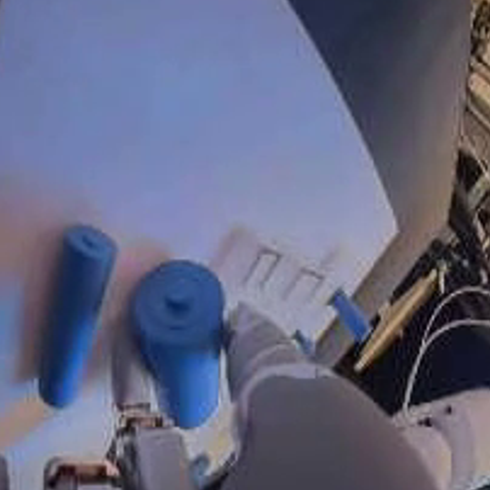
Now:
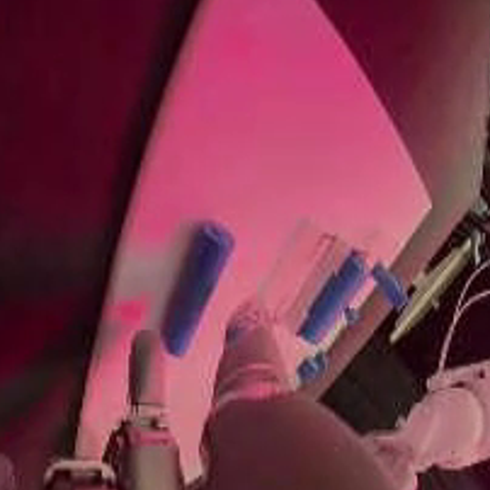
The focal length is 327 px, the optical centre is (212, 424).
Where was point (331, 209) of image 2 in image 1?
[275, 221]
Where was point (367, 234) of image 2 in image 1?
[324, 256]
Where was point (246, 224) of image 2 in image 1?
[150, 233]
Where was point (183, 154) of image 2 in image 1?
[30, 131]
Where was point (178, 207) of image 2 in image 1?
[35, 208]
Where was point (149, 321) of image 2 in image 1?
[23, 361]
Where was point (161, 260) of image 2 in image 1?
[23, 283]
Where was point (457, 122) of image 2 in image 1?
[428, 135]
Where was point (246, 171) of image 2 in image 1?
[139, 157]
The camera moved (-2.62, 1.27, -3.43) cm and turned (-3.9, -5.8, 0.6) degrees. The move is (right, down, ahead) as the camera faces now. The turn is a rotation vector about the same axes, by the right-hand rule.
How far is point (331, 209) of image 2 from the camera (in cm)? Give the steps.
In image 1: (275, 221)
Lens distortion: too large to triangulate
Estimated depth ≈ 17.2 cm
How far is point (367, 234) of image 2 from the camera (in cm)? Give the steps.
In image 1: (324, 256)
Lens distortion: too large to triangulate
Estimated depth ≈ 23.5 cm
